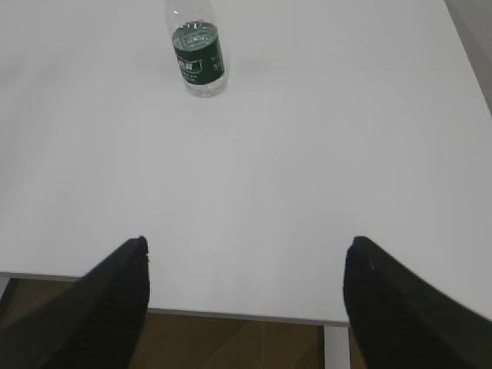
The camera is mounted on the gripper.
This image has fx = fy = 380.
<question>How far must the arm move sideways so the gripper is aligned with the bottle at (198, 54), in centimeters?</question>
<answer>Left: 4.8 centimeters</answer>
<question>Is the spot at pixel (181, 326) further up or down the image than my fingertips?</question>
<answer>Down</answer>
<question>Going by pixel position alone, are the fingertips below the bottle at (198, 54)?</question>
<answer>Yes</answer>
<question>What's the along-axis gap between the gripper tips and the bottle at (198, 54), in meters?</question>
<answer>0.383 meters</answer>
